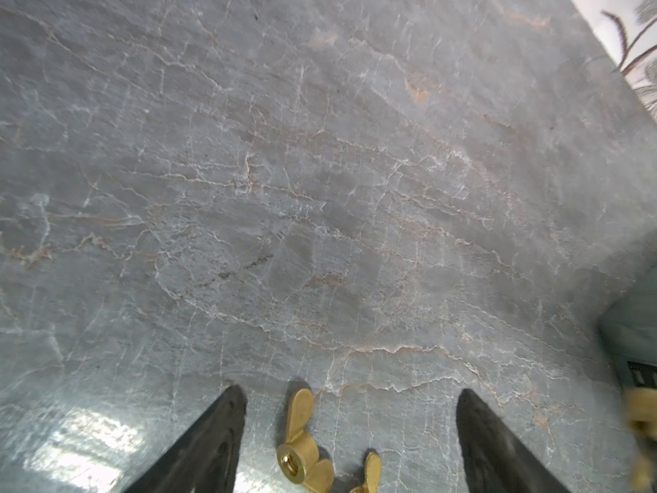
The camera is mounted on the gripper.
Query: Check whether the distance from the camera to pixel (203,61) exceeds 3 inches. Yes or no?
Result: yes
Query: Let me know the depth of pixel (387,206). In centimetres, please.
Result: 17.7
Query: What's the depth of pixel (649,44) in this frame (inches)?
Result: 12.0
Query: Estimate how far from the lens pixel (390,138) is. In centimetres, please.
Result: 18.4
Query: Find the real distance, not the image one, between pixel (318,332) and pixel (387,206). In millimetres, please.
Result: 84
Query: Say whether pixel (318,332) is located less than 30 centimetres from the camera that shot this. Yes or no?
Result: yes
